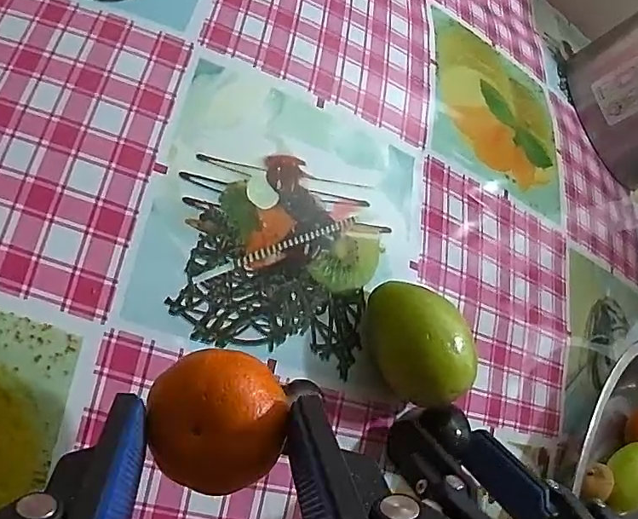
Is it the point at [111, 477] or the point at [369, 308] that's farther from the camera? Answer: the point at [369, 308]
which is deeper the point at [572, 215] or the point at [332, 267] Answer: the point at [572, 215]
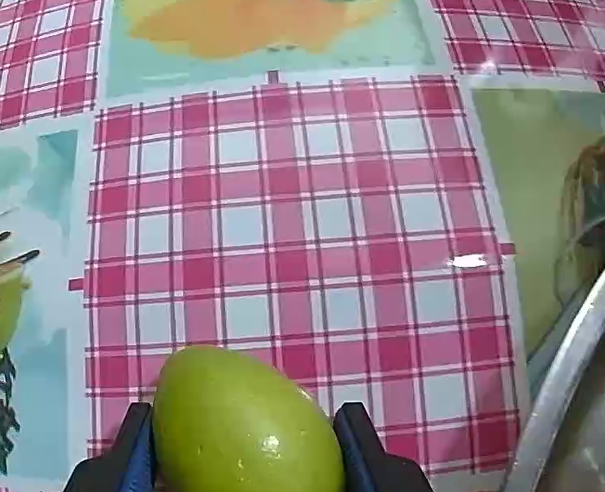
which is deeper the point at [425, 45] or the point at [440, 260] Answer: the point at [425, 45]
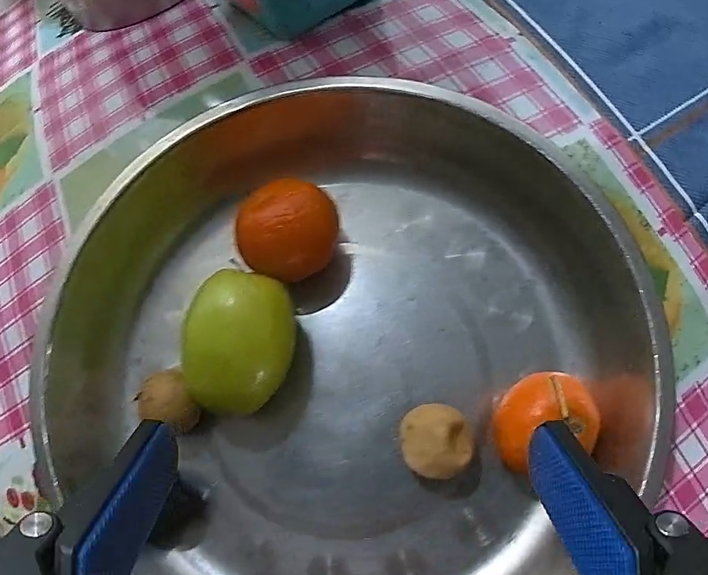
which is deeper the point at [551, 449] or the point at [184, 473] Answer: the point at [184, 473]
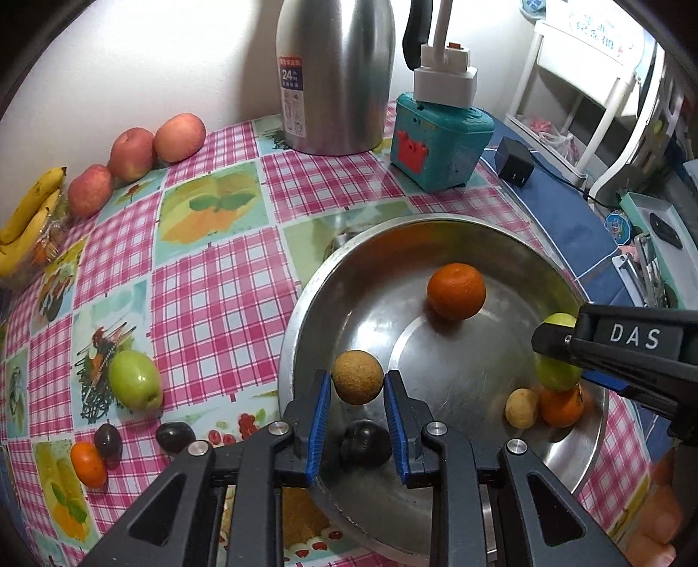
which is deeper the point at [334, 456] or the point at [353, 177] Answer: the point at [353, 177]
